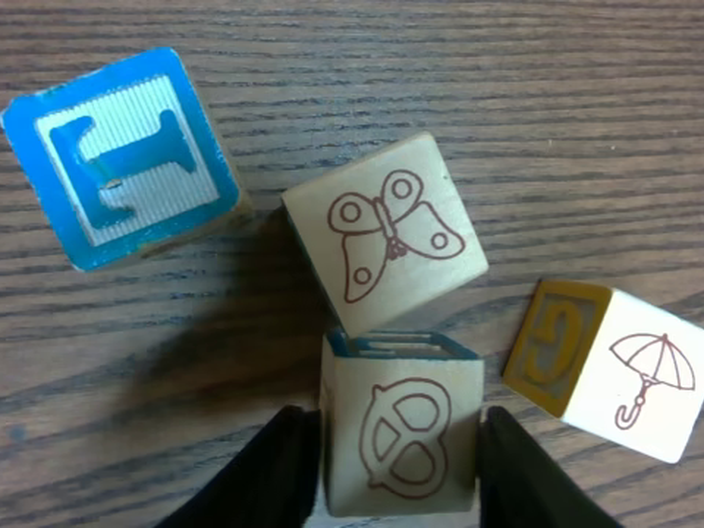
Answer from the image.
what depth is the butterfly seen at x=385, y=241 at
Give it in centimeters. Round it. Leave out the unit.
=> 9
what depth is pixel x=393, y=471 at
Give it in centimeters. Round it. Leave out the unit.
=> 8
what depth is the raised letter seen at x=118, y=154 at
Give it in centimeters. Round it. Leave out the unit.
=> 8
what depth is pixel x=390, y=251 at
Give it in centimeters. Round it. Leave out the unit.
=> 9
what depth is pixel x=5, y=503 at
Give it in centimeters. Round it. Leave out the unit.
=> 11
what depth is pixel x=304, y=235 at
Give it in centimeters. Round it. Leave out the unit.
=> 9
